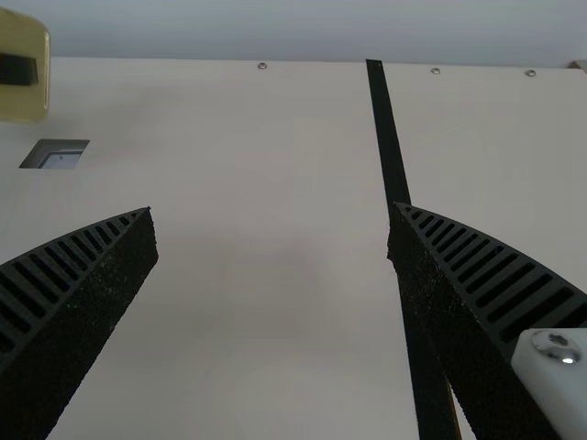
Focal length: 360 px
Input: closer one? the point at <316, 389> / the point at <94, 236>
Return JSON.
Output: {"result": "point at <94, 236>"}
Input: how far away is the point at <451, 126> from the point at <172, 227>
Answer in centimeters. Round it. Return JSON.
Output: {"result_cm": 36}
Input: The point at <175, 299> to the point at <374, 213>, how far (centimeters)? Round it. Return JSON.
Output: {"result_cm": 21}
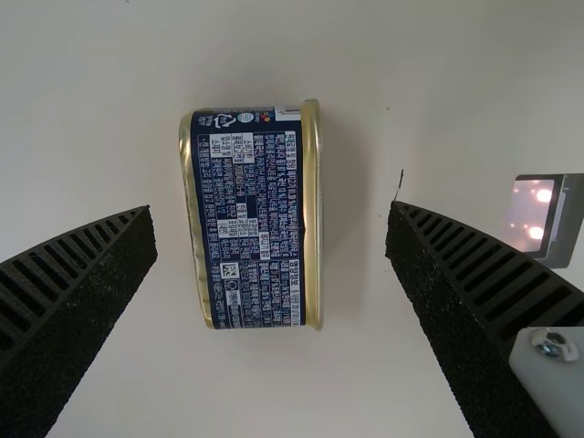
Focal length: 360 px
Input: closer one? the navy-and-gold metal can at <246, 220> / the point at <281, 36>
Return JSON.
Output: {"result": "navy-and-gold metal can at <246, 220>"}
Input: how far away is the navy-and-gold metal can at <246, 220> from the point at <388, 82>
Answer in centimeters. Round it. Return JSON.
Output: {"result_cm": 10}
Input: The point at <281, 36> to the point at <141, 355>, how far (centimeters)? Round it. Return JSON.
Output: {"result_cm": 19}
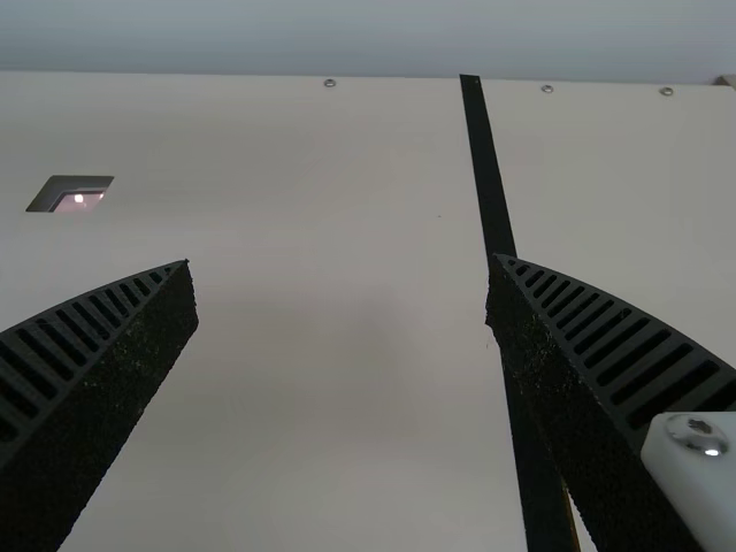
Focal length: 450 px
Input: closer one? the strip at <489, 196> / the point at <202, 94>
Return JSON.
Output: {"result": "strip at <489, 196>"}
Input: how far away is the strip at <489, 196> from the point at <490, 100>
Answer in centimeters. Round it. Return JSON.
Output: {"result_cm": 16}
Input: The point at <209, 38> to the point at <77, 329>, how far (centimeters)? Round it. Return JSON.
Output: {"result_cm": 58}
